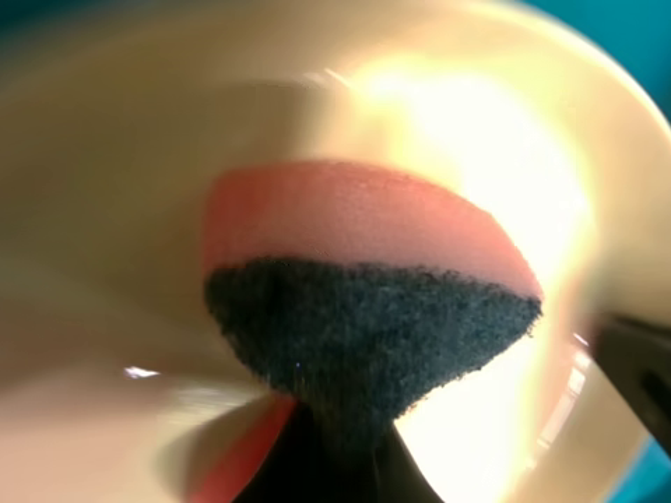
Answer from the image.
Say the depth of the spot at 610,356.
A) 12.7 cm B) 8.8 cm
A
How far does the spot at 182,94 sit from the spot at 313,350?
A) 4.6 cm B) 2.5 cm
A
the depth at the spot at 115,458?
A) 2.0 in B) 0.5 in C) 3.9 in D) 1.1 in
C
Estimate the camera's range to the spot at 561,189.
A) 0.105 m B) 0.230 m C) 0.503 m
A
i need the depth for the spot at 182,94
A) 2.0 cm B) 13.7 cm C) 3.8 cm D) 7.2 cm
D
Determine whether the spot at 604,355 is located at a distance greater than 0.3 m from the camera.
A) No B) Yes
A
